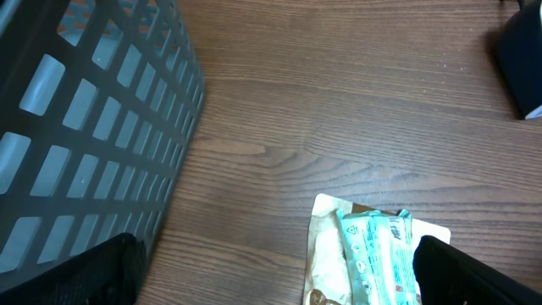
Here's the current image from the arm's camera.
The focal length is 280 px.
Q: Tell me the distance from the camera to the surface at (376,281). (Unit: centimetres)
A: 26cm
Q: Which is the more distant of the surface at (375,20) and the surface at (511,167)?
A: the surface at (375,20)
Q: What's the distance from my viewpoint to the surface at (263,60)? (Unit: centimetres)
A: 38cm
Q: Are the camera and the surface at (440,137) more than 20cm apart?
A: yes
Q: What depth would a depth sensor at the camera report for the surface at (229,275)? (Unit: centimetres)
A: 32cm
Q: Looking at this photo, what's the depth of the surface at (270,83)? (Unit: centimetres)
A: 37cm
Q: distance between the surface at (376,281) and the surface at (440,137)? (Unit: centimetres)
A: 19cm
